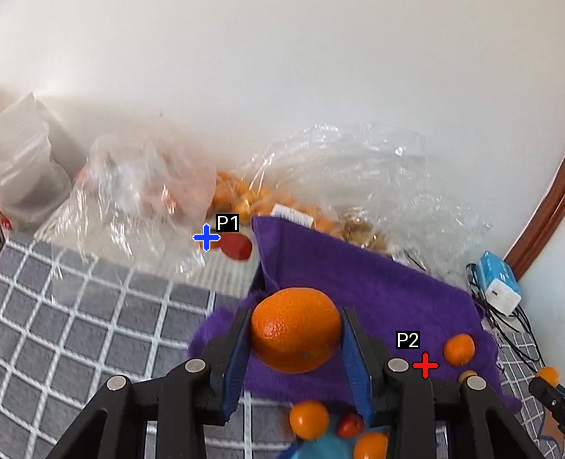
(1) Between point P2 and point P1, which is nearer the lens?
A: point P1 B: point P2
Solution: B: point P2
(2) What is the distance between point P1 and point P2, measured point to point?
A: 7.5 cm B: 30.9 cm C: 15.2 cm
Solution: B: 30.9 cm
